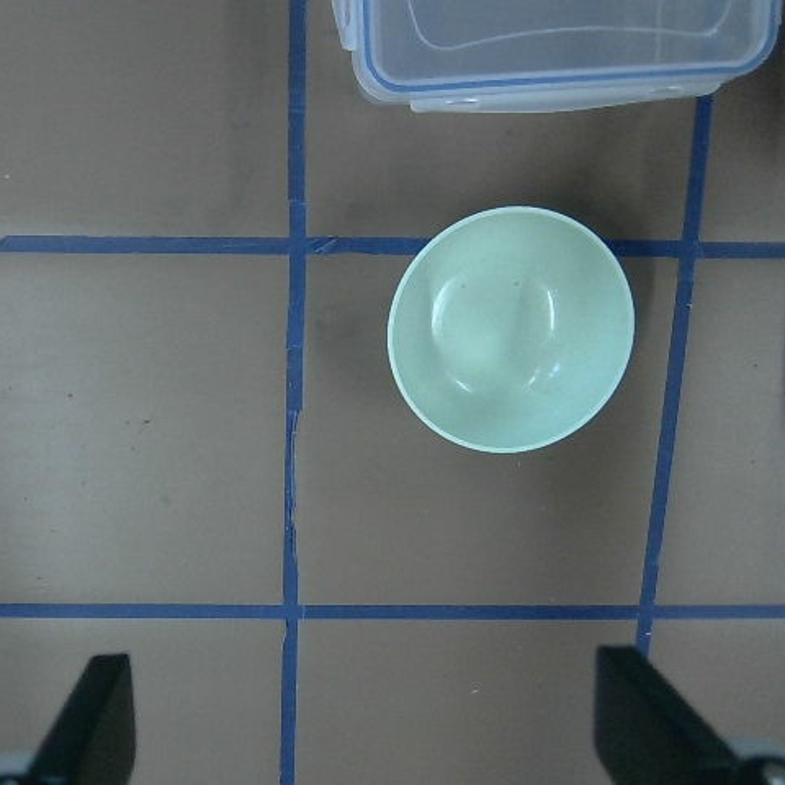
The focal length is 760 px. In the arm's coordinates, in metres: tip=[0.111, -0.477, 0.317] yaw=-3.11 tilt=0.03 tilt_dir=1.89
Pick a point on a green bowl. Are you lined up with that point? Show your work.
Green bowl: pixel (512, 311)
Where the gripper would land: (318, 412)
Gap right in the image ≈ 0.120 m
Gap up in the image ≈ 0.060 m
Image right, in the arm's axes = (cos(yaw), sin(yaw)) = (cos(-3.11), sin(-3.11)) = (-1.000, -0.032)
Image up, in the arm's axes = (-sin(yaw), cos(yaw)) = (0.032, -1.000)
Move = gap right × image right + gap up × image up = 0.120 × (-1.000, -0.032) + 0.060 × (0.032, -1.000) = (-0.118, -0.064) m
New position = tip + move = (0.111, -0.477) + (-0.118, -0.064) = (-0.007, -0.541) m
Distance to move = √((-0.118)² + (-0.064)²) = 0.134 m
Lined up (within 0.02 m)? 0.134 ≥ 0.02, so no
